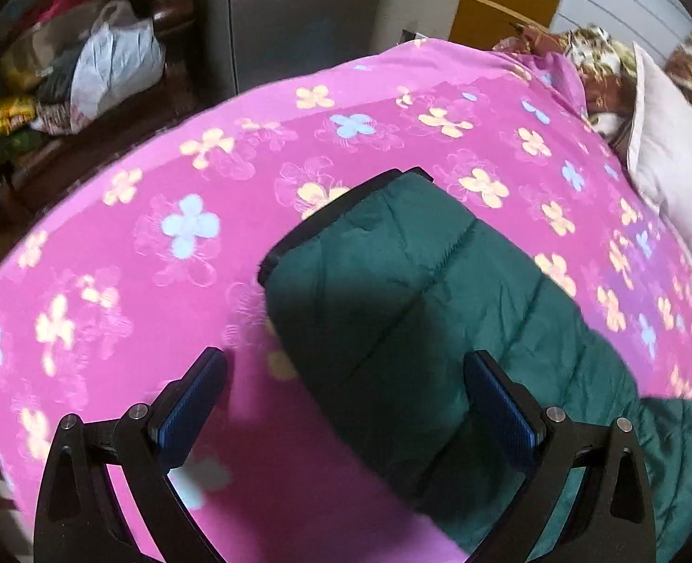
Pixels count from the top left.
What's the camera's distance to pixel (374, 301)? 11.3 cm
Looking at this photo, is pixel (300, 140) or pixel (331, 349) farther from where the picture was taken? pixel (300, 140)
What's the length of the vector from pixel (374, 301) to pixel (413, 82)? 26.2 cm
